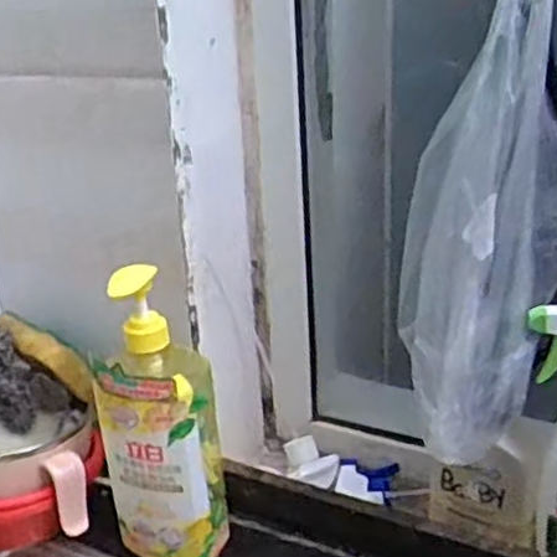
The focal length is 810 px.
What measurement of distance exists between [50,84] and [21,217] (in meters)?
0.140

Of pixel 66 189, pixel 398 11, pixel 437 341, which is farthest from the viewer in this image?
pixel 398 11

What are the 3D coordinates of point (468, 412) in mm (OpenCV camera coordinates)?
(143, 101, 603)

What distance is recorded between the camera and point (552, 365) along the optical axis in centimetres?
59.9

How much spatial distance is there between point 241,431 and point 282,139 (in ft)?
1.006

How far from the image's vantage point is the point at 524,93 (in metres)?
0.568

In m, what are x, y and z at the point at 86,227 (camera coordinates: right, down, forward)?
(-0.177, -0.046, 0.750)

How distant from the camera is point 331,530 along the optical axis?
71.7cm

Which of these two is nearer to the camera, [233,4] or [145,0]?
[145,0]

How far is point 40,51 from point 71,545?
1.429 ft

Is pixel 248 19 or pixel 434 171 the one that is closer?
pixel 434 171

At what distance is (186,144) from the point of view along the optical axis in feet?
2.223

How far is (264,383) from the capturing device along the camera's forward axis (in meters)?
0.844

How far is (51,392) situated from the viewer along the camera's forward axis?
78.7 cm

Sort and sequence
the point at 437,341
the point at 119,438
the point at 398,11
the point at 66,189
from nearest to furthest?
the point at 437,341, the point at 119,438, the point at 66,189, the point at 398,11

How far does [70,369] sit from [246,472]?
0.188 meters

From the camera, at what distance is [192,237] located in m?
0.701

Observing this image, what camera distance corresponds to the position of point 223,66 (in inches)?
28.01

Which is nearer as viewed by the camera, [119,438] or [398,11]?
[119,438]

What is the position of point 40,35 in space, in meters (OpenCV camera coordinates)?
(-0.201, -0.204, 0.702)

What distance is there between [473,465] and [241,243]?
299 mm

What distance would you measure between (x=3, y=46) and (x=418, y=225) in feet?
1.297

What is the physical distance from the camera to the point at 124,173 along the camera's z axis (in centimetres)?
70.6
